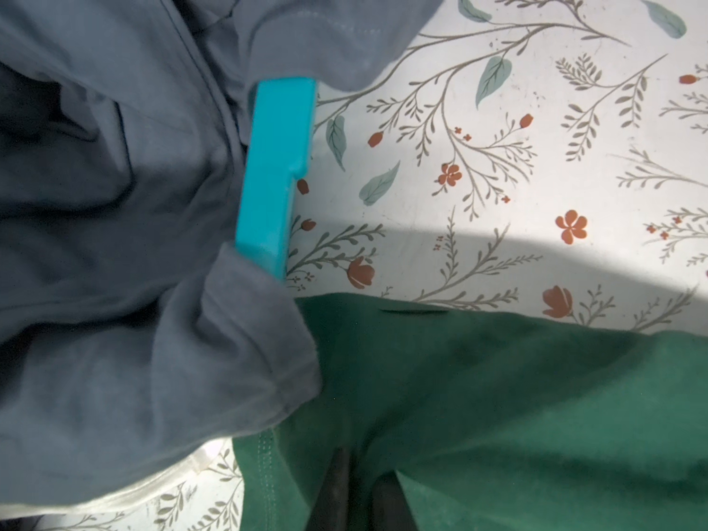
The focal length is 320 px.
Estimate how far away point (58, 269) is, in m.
0.137
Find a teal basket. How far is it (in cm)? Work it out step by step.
Position in the image: (286, 97)
Opposite edges: (245, 171), (298, 179)
Apparent span = sqrt((298 - 245)^2 + (179 - 171)^2) = 54 px
Real span ≈ 1.4 cm
Depth = focal length * real span / apparent span = 320 * 1.4 / 54 = 8.3 cm
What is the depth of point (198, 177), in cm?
16.6
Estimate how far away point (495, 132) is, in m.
0.185
